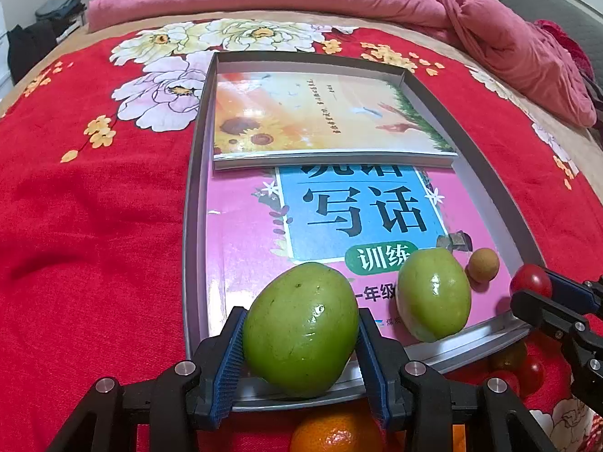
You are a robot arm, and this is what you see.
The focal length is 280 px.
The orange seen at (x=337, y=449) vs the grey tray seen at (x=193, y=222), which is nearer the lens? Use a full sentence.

In the depth comparison of the orange seen at (x=337, y=449) and the grey tray seen at (x=193, y=222), the closer one is the orange.

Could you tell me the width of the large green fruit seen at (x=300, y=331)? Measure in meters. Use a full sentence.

Side to side, the width of the large green fruit seen at (x=300, y=331) is about 0.042 m.

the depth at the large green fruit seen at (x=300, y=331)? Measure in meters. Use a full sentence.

The distance from the camera to the large green fruit seen at (x=300, y=331) is 0.090 m.

